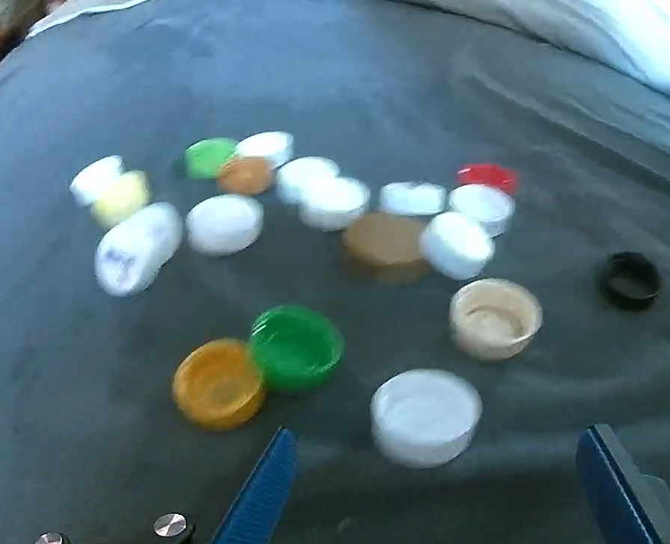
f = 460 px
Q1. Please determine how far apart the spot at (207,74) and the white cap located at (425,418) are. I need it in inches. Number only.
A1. 13.7

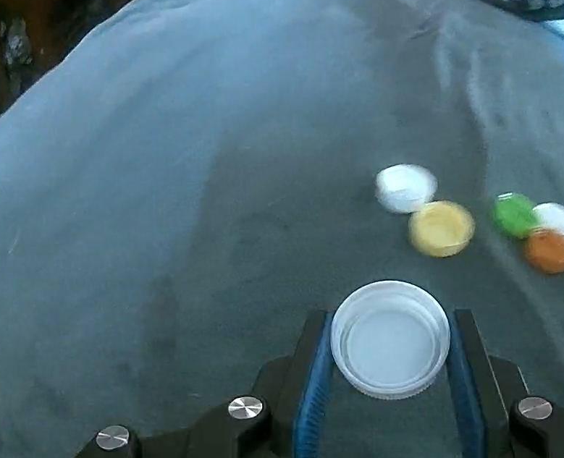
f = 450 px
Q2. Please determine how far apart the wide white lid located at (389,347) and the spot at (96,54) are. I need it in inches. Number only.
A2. 13.9

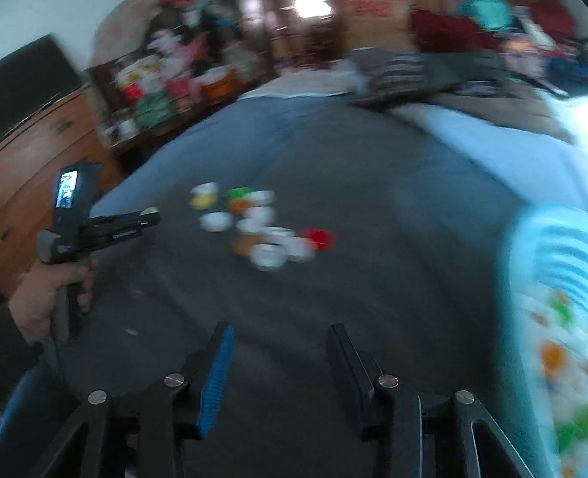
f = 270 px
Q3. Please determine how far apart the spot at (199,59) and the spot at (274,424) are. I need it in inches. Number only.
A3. 77.2

